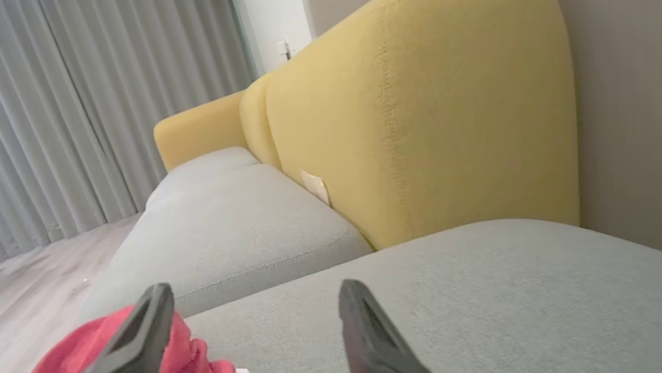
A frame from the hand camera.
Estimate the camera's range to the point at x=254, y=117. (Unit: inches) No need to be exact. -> 74 in
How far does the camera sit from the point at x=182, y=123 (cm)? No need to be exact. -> 278 cm
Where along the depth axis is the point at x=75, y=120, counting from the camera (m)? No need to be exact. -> 3.34 m
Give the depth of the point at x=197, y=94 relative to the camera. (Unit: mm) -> 3620 mm
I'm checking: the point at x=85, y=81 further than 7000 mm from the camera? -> No
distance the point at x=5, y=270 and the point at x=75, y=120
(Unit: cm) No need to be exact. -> 138 cm
